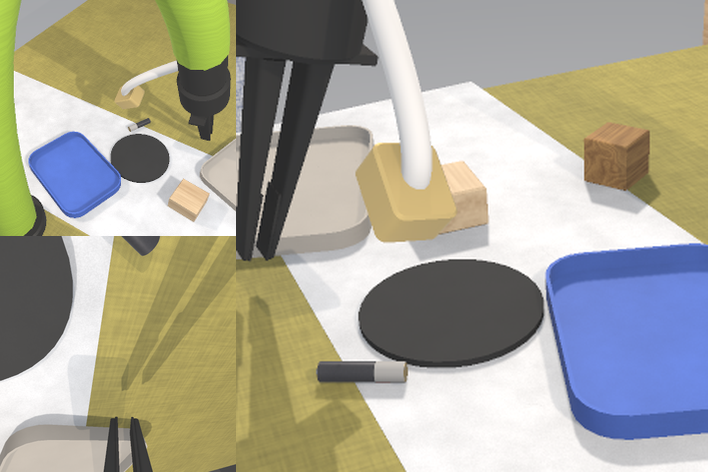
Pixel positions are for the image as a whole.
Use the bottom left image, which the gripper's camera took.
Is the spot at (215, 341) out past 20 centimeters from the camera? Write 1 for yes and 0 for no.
0
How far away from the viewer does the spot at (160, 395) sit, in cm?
16.9 centimeters.
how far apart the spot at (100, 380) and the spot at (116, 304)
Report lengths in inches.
2.2 inches.
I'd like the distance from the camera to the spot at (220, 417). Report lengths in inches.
9.4 inches.
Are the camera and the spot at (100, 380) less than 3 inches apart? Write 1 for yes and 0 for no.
0
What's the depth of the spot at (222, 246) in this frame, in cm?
10.1 centimeters.
